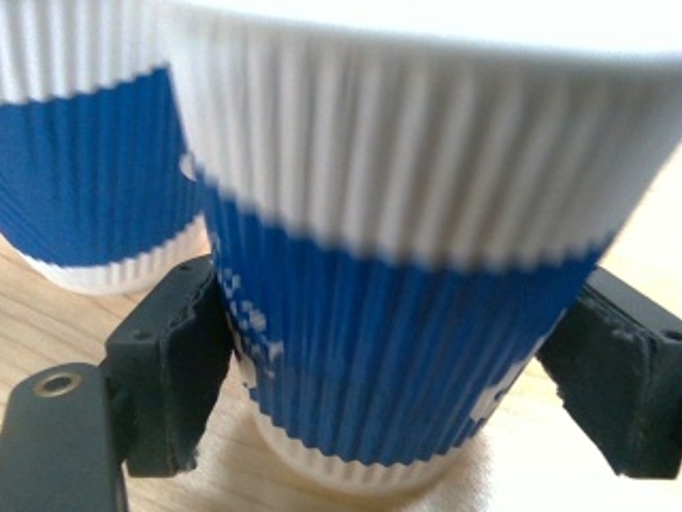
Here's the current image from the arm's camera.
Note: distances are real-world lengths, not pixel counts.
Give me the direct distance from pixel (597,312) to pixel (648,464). 2.4 cm
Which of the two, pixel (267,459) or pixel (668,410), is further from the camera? pixel (267,459)
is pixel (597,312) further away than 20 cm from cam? no
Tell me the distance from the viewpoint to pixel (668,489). 9.5 cm
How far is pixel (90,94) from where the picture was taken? 8.9 cm
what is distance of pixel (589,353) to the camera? 7.8 cm
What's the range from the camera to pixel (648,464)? 7.0 cm
